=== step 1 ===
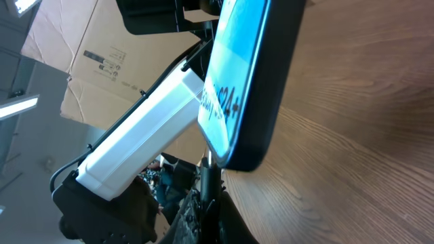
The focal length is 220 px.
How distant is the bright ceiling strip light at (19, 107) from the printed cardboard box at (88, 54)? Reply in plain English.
The actual distance between the printed cardboard box at (88, 54) and the bright ceiling strip light at (19, 107) is close to 138.9 inches.

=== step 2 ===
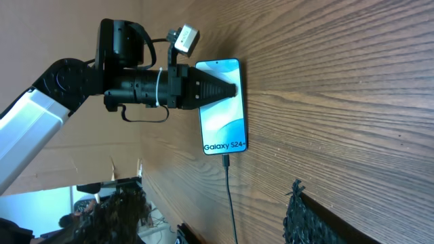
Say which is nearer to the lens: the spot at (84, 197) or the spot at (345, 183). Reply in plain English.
Depth-wise, of the spot at (84, 197) and the spot at (345, 183), the nearer is the spot at (345, 183).

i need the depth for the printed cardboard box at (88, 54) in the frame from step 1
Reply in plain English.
The picture puts the printed cardboard box at (88, 54) in the frame from step 1 at a depth of 29.8 inches.

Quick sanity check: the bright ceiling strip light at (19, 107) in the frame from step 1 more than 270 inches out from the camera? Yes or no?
No

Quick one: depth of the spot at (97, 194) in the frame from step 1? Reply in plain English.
The picture puts the spot at (97, 194) in the frame from step 1 at a depth of 10.3 inches.

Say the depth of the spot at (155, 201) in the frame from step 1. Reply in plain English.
The depth of the spot at (155, 201) in the frame from step 1 is 13.7 inches.

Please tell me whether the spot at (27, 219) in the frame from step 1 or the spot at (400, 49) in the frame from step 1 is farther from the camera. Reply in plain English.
As for the spot at (27, 219) in the frame from step 1 and the spot at (400, 49) in the frame from step 1, the farther away is the spot at (27, 219) in the frame from step 1.

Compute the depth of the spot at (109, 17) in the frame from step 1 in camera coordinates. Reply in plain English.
From the lens, the spot at (109, 17) in the frame from step 1 is about 29.5 inches away.

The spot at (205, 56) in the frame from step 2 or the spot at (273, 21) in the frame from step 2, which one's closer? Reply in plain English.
The nearer to the camera, of the spot at (273, 21) in the frame from step 2 and the spot at (205, 56) in the frame from step 2, is the spot at (273, 21) in the frame from step 2.

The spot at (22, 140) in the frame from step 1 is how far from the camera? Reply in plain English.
Measured from the camera, the spot at (22, 140) in the frame from step 1 is 145.5 inches away.

